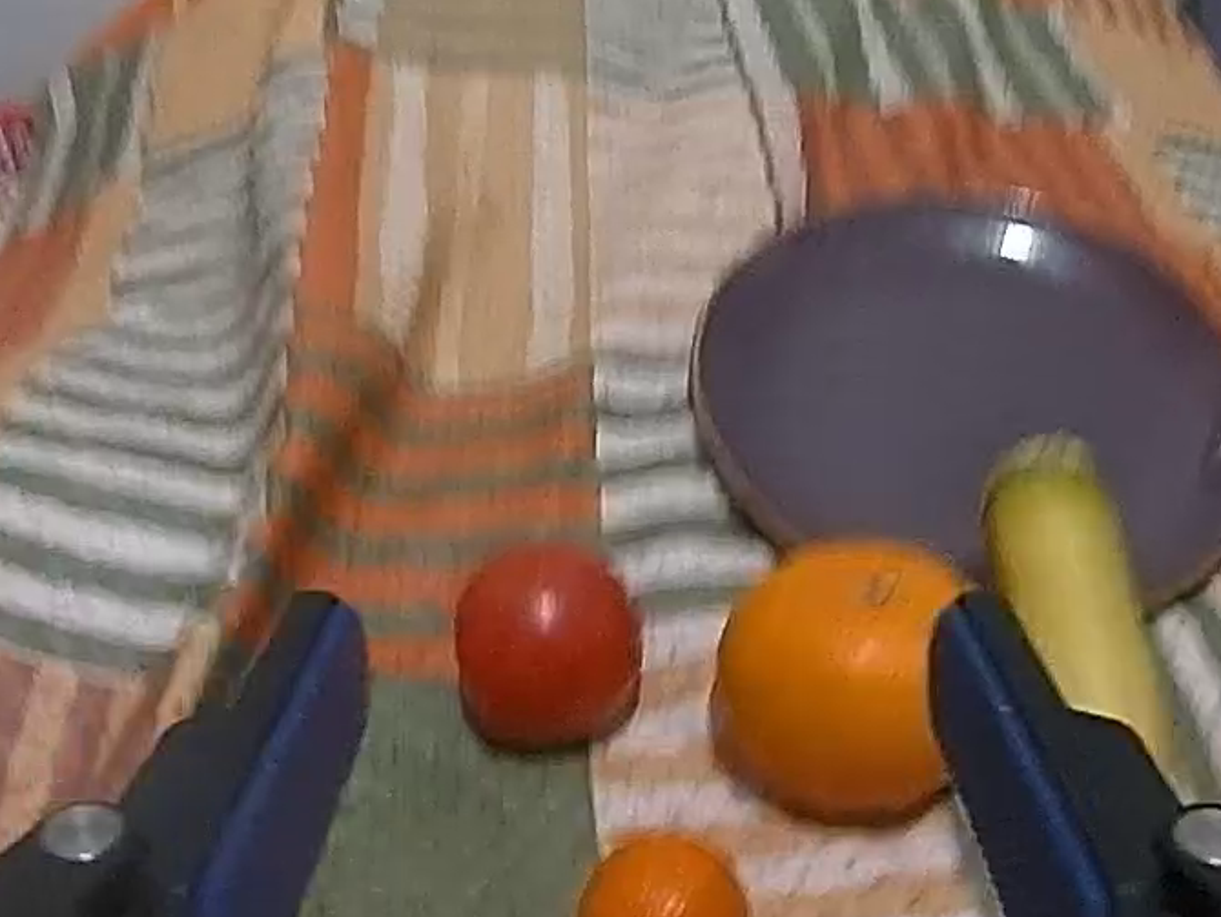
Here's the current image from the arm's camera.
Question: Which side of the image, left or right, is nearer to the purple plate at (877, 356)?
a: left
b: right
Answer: b: right

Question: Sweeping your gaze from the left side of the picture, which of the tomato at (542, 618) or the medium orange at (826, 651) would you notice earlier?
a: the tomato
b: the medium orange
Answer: a: the tomato

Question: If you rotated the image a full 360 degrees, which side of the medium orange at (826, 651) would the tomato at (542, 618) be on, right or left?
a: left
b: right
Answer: a: left

